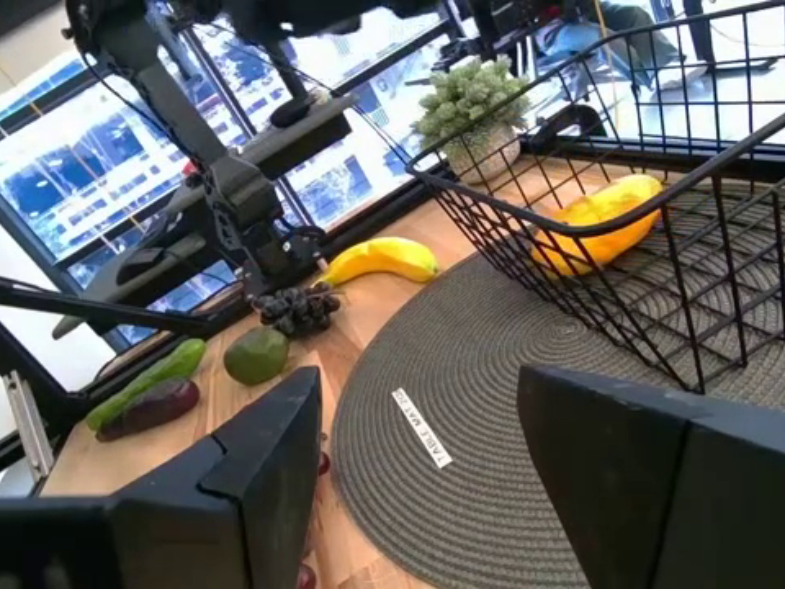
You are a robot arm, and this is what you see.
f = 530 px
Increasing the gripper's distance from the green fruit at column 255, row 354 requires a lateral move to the right.
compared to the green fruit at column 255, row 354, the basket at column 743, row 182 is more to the right in this shot.
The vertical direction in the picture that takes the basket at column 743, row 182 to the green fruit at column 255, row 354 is down.
